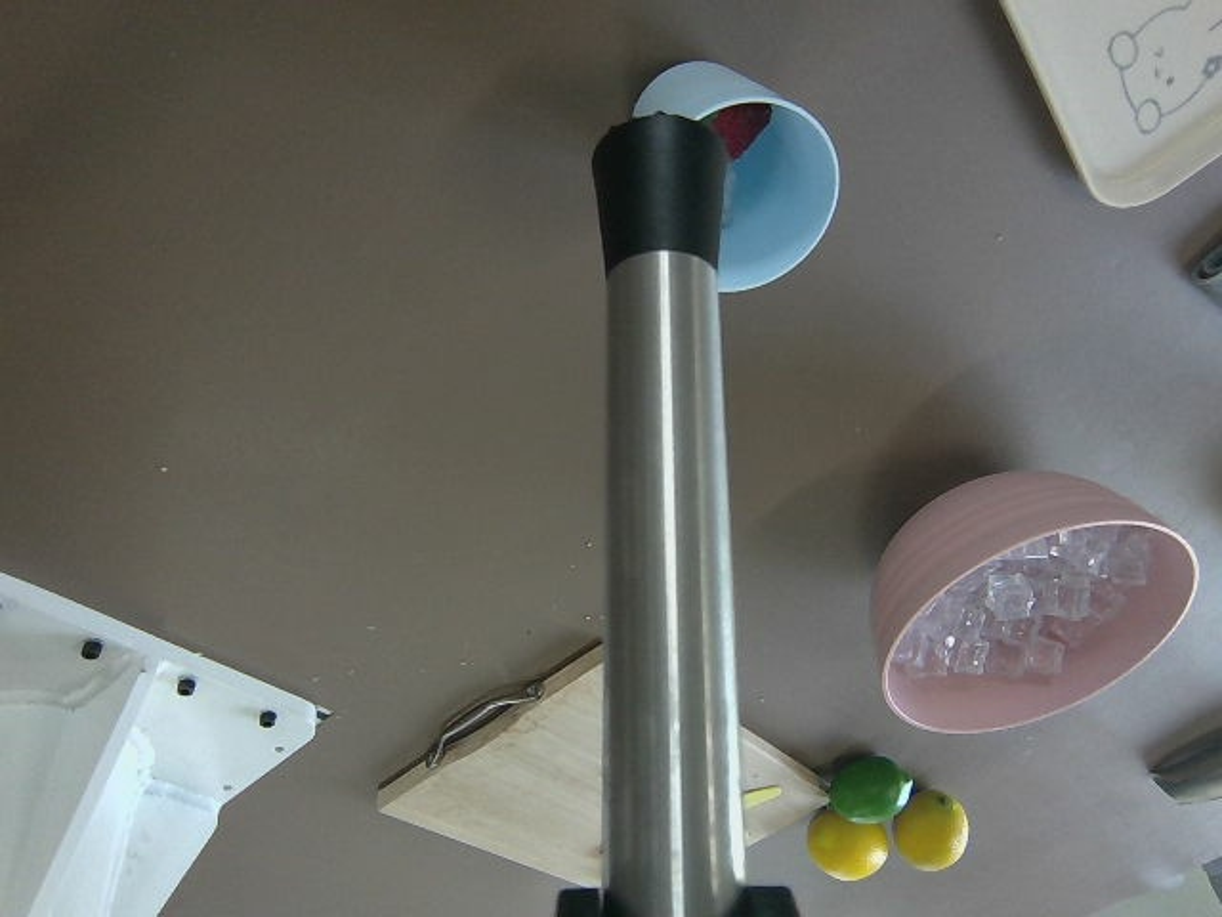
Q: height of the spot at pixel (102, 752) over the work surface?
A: around 2.8 in
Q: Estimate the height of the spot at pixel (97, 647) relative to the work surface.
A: around 0.7 in
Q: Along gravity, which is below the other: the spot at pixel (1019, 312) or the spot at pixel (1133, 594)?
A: the spot at pixel (1019, 312)
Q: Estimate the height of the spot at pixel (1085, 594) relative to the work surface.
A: around 2.5 in
